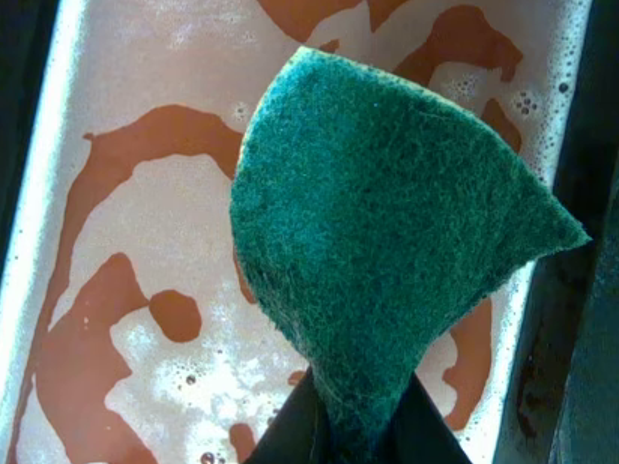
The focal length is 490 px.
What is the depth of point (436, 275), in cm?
7.9
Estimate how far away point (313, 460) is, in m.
0.063
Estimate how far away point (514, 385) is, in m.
0.159
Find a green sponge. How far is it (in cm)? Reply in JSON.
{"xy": [392, 209], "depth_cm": 7.8}
